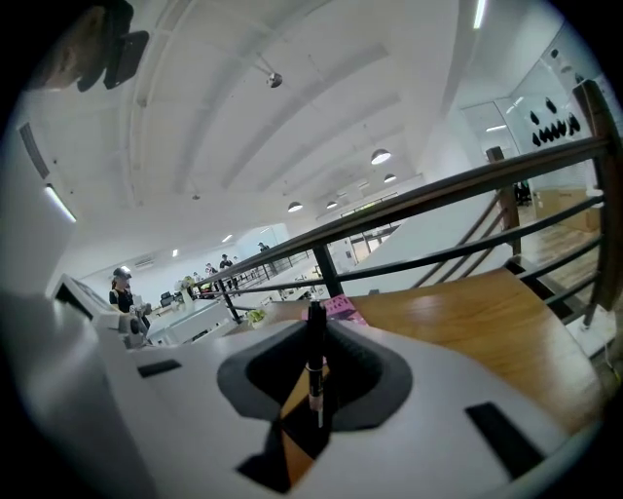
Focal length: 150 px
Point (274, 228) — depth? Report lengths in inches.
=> The depth is 226.8 in.
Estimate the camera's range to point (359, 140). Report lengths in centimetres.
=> Somewhere near 367.5 cm.
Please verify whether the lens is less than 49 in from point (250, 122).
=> No
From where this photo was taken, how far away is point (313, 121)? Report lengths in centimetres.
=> 276.4 cm.
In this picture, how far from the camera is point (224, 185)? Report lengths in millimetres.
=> Maybe 3741 mm.
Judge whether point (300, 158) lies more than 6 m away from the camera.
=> No
